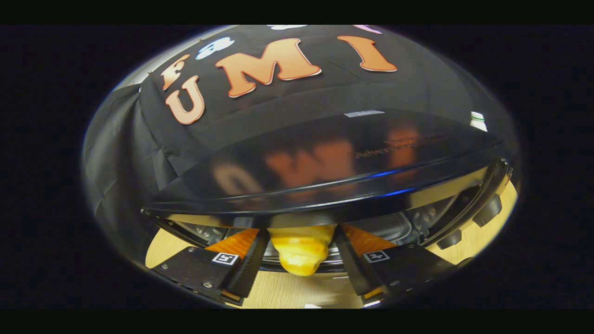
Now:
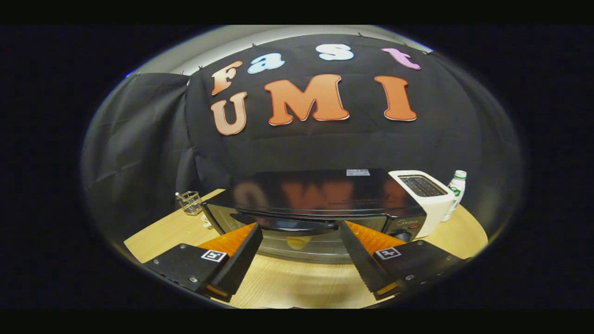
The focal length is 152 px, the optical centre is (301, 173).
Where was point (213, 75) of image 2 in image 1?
[162, 73]
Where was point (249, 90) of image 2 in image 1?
[200, 72]
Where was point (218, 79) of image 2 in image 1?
[167, 74]
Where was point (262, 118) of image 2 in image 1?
[221, 94]
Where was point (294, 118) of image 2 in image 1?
[257, 84]
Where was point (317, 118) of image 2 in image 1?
[284, 78]
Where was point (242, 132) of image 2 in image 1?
[204, 115]
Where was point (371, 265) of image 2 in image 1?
on the gripper
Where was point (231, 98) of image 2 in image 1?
[182, 86]
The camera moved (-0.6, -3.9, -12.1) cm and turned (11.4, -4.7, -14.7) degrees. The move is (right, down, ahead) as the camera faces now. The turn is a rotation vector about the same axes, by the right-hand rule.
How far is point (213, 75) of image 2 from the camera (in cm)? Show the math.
Match in image 1: (162, 73)
Lens distortion: too large to triangulate
Depth ≈ 69.3 cm
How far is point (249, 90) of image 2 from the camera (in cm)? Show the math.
Match in image 1: (200, 72)
Lens distortion: too large to triangulate
Depth ≈ 69.5 cm
